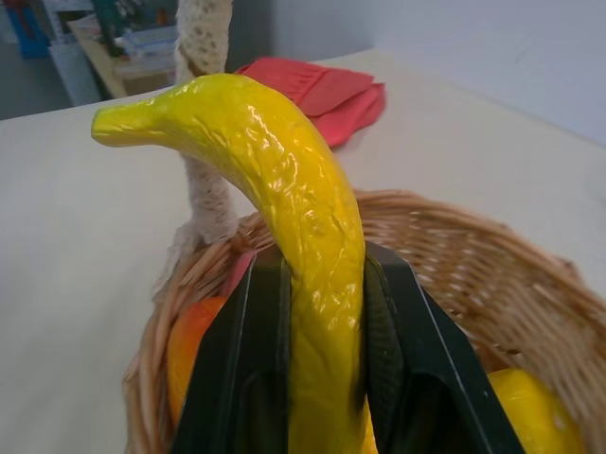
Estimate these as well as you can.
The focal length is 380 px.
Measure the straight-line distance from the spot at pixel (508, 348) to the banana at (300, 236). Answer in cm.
19.3 centimetres.
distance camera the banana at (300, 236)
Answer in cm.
7.7 centimetres.
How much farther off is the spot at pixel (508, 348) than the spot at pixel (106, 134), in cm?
10.3 centimetres.
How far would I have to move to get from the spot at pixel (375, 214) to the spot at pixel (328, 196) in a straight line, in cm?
14.1 centimetres.
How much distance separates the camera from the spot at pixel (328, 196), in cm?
8.1 centimetres.
